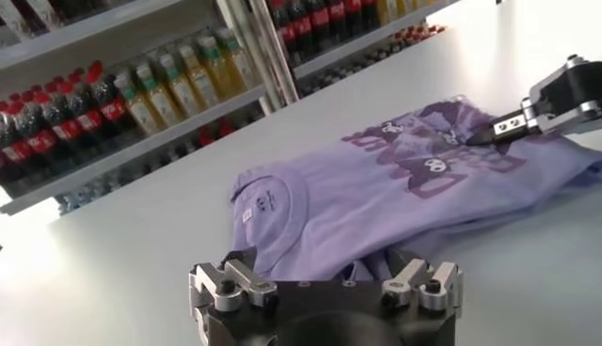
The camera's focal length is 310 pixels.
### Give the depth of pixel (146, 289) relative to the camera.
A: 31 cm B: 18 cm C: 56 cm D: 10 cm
A

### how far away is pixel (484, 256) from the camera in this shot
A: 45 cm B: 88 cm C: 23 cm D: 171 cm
C

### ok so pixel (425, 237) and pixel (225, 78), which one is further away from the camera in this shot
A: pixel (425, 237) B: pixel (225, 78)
B

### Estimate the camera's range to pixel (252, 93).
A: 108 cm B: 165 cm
A

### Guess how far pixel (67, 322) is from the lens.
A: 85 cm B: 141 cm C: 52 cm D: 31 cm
D

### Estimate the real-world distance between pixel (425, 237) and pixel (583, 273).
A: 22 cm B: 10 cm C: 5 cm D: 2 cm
B

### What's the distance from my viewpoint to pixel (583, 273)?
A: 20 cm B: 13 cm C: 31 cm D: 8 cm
A

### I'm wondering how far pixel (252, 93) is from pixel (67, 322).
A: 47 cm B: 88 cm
B

